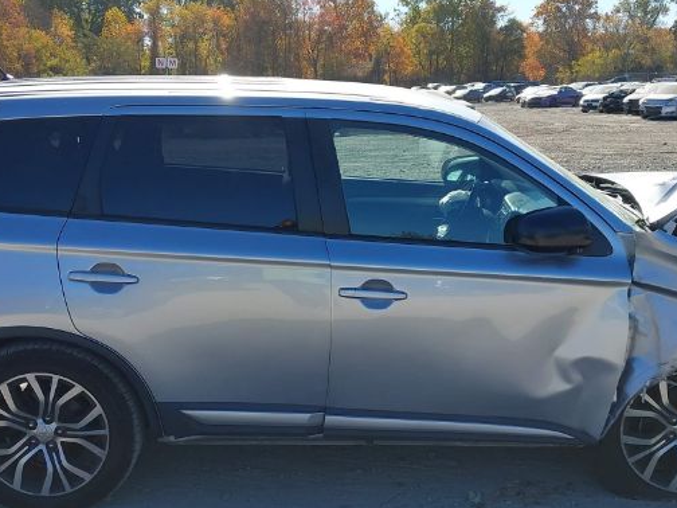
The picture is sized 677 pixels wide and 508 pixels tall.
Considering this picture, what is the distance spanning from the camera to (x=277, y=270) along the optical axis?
3.57 metres

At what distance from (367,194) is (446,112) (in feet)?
1.78

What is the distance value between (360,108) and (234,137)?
22.6 inches

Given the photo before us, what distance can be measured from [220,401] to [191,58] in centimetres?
7056

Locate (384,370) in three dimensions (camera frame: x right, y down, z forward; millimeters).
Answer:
(196, 493, 3645)

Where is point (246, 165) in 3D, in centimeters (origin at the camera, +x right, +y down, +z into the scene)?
(-40, -38, 380)

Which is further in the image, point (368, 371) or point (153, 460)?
point (153, 460)

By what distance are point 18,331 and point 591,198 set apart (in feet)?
8.29

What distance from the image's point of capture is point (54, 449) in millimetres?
3751

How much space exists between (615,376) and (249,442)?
162 centimetres

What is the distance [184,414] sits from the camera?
12.2 ft

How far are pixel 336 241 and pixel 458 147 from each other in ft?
2.45

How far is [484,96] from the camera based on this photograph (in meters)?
71.6

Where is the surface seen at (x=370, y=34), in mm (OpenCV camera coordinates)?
(2876, -20002, 79762)

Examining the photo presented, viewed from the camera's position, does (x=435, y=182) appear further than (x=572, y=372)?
Yes

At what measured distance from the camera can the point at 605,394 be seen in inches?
146

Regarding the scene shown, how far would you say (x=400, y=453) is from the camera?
4457 mm

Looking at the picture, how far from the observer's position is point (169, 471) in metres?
4.25

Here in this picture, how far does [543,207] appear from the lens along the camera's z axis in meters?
3.84

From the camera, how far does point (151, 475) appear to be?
4206 mm

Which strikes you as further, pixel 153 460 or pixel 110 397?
pixel 153 460

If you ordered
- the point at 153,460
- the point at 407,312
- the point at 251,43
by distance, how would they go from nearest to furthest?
the point at 407,312 < the point at 153,460 < the point at 251,43

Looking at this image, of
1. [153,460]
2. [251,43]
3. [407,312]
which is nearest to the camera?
[407,312]
